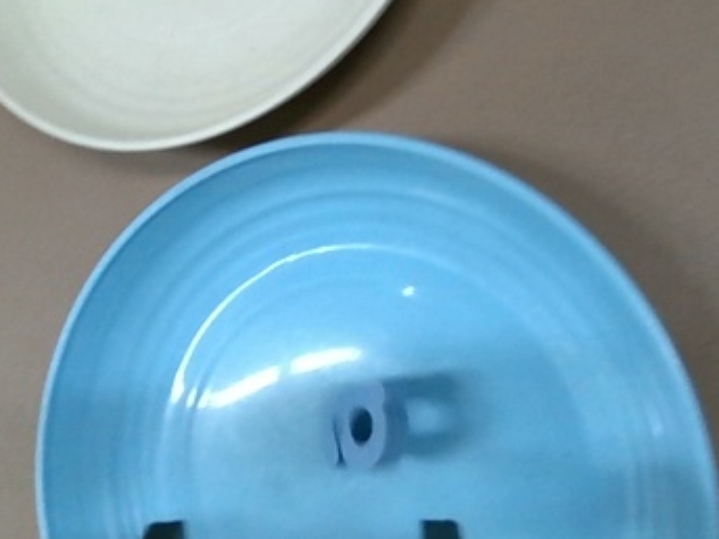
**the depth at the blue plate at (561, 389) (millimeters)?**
211 mm

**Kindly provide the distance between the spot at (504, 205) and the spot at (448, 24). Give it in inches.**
2.4 in

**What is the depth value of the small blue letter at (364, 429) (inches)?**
8.9 in

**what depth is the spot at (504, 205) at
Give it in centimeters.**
20.8 cm

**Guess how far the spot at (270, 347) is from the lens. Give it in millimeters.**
245 mm

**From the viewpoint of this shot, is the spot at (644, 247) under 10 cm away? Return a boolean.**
False

